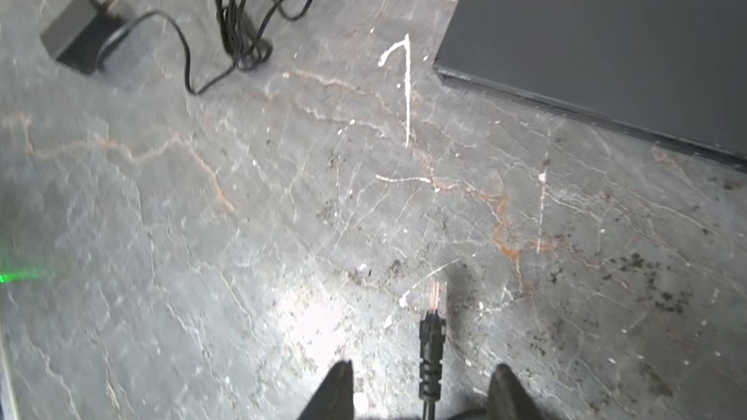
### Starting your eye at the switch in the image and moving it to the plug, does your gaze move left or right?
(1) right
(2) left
(2) left

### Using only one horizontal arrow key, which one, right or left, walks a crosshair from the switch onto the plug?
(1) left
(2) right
(1) left

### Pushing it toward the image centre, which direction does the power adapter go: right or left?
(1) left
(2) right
(2) right

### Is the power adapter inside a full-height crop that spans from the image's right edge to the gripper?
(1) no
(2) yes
(1) no

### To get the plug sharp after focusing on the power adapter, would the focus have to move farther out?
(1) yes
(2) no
(2) no

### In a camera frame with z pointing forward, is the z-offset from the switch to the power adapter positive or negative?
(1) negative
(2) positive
(2) positive

